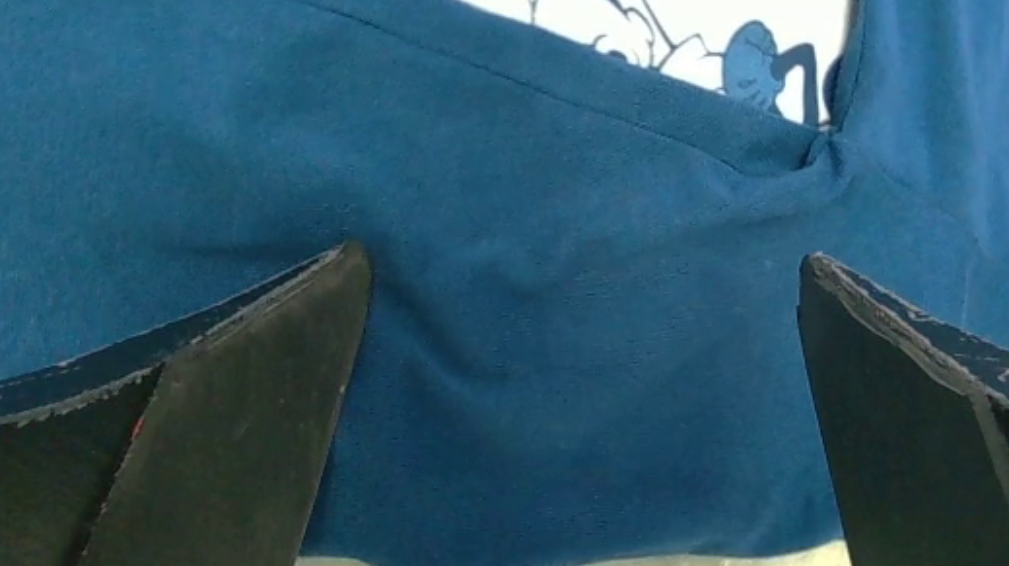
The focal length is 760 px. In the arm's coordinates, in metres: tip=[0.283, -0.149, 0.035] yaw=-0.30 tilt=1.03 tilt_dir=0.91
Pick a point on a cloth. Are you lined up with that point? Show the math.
Cloth: at (257, 61)
Where the gripper would land if it went straight down: (525, 260)
Gap right in the picture ≈ -0.057 m
Gap up in the picture ≈ 0.040 m
Picture right, in the arm's axes = (cos(yaw), sin(yaw)) = (cos(-0.30), sin(-0.30)) = (0.955, -0.296)
Picture up, in the arm's axes = (-sin(yaw), cos(yaw)) = (0.296, 0.955)
Move = gap right × picture right + gap up × picture up = -0.057 × (0.955, -0.296) + 0.040 × (0.296, 0.955) = (-0.043, 0.055) m
Target = tip + move = (0.283, -0.149) + (-0.043, 0.055) = (0.240, -0.094) m
Length of the move = √((-0.043)² + 0.055²) = 0.070 m
Lined up (within 0.02 m)? 0.070 ≥ 0.02, so no
